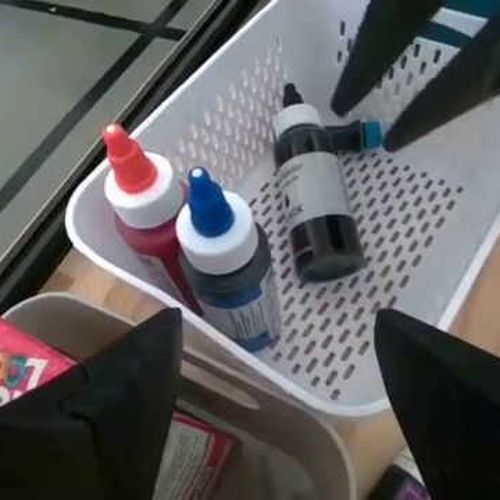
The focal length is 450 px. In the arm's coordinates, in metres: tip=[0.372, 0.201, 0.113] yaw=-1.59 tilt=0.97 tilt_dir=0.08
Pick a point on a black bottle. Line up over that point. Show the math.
Black bottle: pixel (315, 186)
Going straight down, the gripper lands at: (292, 382)
Gap right in the picture ≈ 0.018 m
Gap up in the picture ≈ 0.120 m
Picture right, in the arm's axes = (cos(yaw), sin(yaw)) = (cos(-1.59), sin(-1.59)) = (-0.019, -1.000)
Picture up, in the arm's axes = (-sin(yaw), cos(yaw)) = (1.000, -0.019)
Move = gap right × picture right + gap up × picture up = 0.018 × (-0.019, -1.000) + 0.120 × (1.000, -0.019) = (0.120, -0.020) m
New position = tip + move = (0.372, 0.201) + (0.120, -0.020) = (0.492, 0.181) m
Length of the move = √(0.120² + (-0.020)²) = 0.122 m
Lined up before the move (within 0.02 m)? 0.122 ≥ 0.02, so no
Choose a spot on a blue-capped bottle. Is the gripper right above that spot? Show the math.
Blue-capped bottle: pixel (224, 257)
Going straight down, the gripper lands at: (292, 382)
Gap right in the picture ≈ -0.019 m
Gap up in the picture ≈ 0.038 m
Picture right, in the arm's axes = (cos(yaw), sin(yaw)) = (cos(-1.59), sin(-1.59)) = (-0.019, -1.000)
Picture up, in the arm's axes = (-sin(yaw), cos(yaw)) = (1.000, -0.019)
Move = gap right × picture right + gap up × picture up = -0.019 × (-0.019, -1.000) + 0.038 × (1.000, -0.019) = (0.038, 0.018) m
New position = tip + move = (0.372, 0.201) + (0.038, 0.018) = (0.410, 0.219) m
Length of the move = √(0.038² + 0.018²) = 0.042 m
Lined up (within 0.02 m)? 0.042 ≥ 0.02, so no
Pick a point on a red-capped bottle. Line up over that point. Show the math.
Red-capped bottle: pixel (134, 195)
Going straight down, the gripper lands at: (292, 382)
Gap right in the picture ≈ -0.050 m
Gap up in the picture ≈ 0.062 m
Picture right, in the arm's axes = (cos(yaw), sin(yaw)) = (cos(-1.59), sin(-1.59)) = (-0.019, -1.000)
Picture up, in the arm's axes = (-sin(yaw), cos(yaw)) = (1.000, -0.019)
Move = gap right × picture right + gap up × picture up = -0.050 × (-0.019, -1.000) + 0.062 × (1.000, -0.019) = (0.063, 0.049) m
New position = tip + move = (0.372, 0.201) + (0.063, 0.049) = (0.435, 0.250) m
Length of the move = √(0.063² + 0.049²) = 0.080 m
Lined up before the move (within 0.02 m)? 0.080 ≥ 0.02, so no
